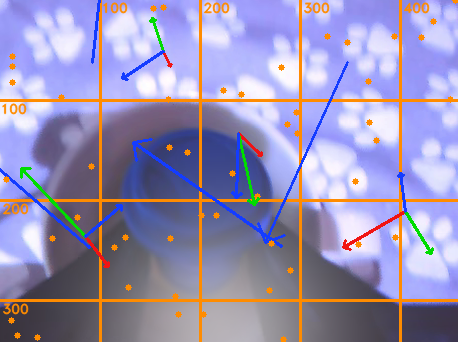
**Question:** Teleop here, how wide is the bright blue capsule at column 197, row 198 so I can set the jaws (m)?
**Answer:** 0.030

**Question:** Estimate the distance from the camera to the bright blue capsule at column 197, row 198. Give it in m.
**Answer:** 0.093

